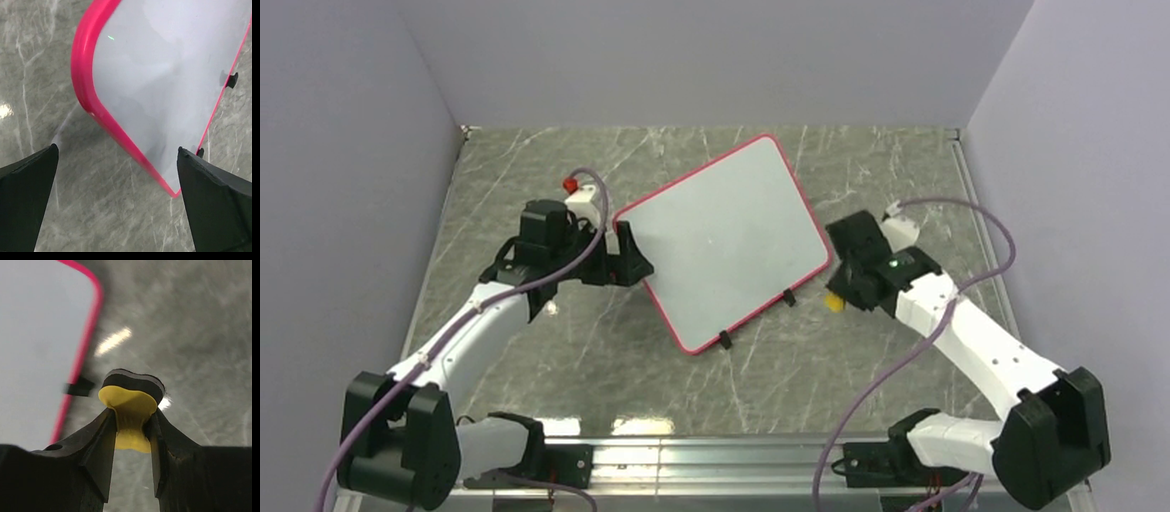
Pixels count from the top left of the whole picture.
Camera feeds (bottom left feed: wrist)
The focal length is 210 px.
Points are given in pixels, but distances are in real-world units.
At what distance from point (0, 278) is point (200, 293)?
0.239 m

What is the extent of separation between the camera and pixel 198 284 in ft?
0.674

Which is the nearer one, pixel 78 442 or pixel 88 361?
pixel 78 442

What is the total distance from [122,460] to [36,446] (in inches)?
5.12

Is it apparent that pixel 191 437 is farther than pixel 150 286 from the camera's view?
Yes

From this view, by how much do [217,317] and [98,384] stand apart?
6.26 inches

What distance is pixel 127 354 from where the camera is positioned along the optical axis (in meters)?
0.246

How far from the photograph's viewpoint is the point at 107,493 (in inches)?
4.37

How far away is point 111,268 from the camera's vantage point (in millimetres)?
225

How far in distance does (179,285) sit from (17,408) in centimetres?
26.8

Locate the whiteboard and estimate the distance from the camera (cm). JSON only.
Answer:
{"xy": [21, 338], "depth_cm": 27.4}

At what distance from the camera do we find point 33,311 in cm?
26.0

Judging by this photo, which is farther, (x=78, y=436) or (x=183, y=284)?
(x=183, y=284)

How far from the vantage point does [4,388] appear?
0.301 meters

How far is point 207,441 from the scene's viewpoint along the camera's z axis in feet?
0.818

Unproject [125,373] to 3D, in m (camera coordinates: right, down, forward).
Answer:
(0.000, -0.008, 0.128)

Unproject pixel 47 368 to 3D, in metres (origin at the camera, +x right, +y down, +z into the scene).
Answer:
(-0.100, -0.022, 0.272)

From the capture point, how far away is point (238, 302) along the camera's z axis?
0.655 feet
